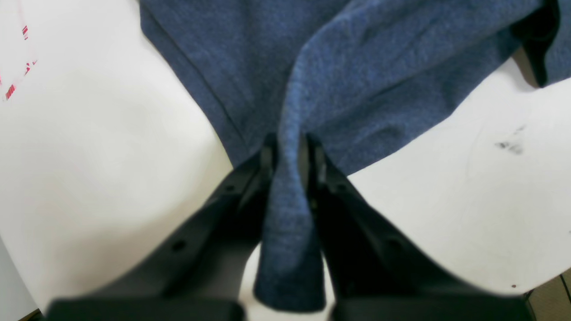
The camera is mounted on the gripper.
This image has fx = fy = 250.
From the viewpoint of this photo, the spot at pixel x=271, y=81 is 166 millimetres away.
From the viewpoint of this photo, the T-shirt at x=379, y=65 is 140 millimetres away.
From the viewpoint of this photo, the spot at pixel x=493, y=231 is 148 millimetres away.
From the viewpoint of this photo, the spot at pixel x=541, y=205 is 139 millimetres away.
